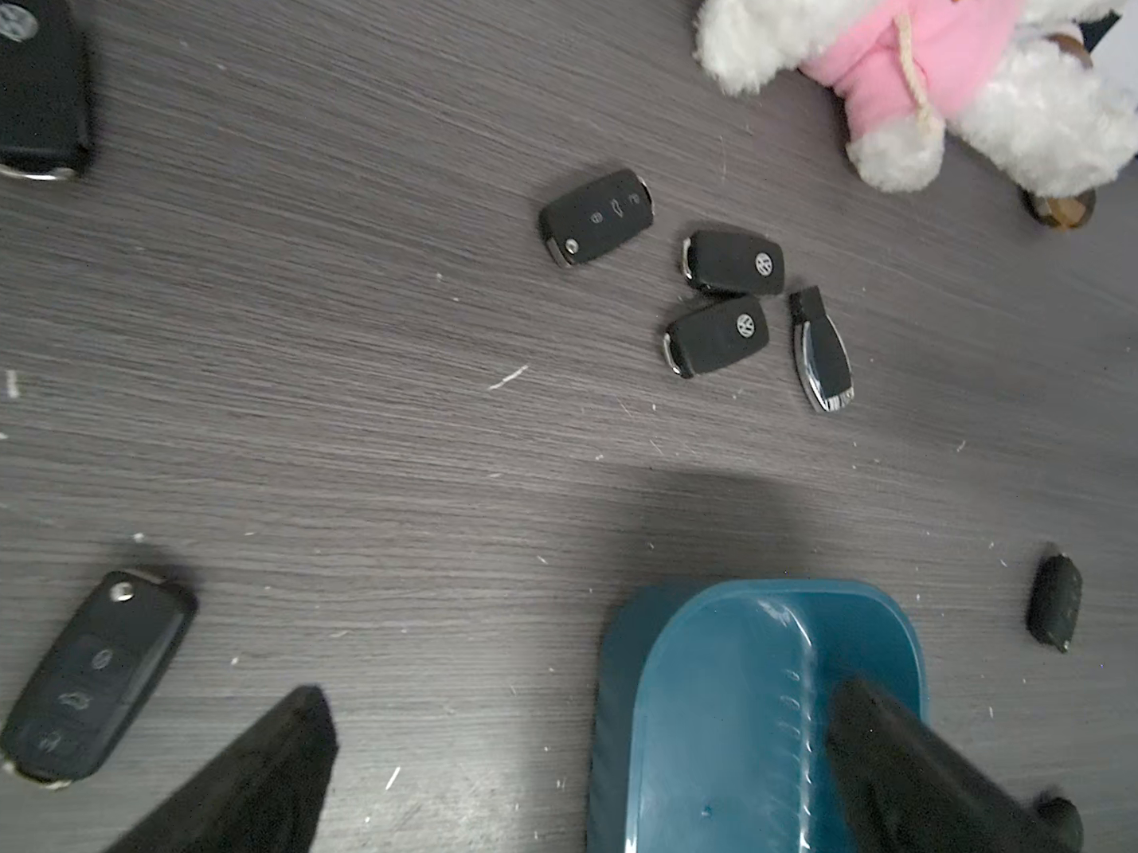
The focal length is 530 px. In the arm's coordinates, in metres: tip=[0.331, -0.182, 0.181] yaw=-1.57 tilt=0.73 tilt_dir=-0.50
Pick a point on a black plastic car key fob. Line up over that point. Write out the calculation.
Black plastic car key fob: pixel (22, 65)
Where the gripper would land: (430, 591)
Offset right in the image ≈ -0.156 m
Offset up in the image ≈ 0.185 m
Image right, in the arm's axes = (cos(yaw), sin(yaw)) = (cos(-1.57), sin(-1.57)) = (0.001, -1.000)
Image up, in the arm's axes = (-sin(yaw), cos(yaw)) = (1.000, 0.001)
Move = offset right × image right + offset up × image up = -0.156 × (0.001, -1.000) + 0.185 × (1.000, 0.001) = (0.185, 0.156) m
New position = tip + move = (0.331, -0.182) + (0.185, 0.156) = (0.516, -0.026) m
Length of the move = √(0.185² + 0.156²) = 0.242 m
Lined up already (within 0.02 m)? 0.242 ≥ 0.02, so no
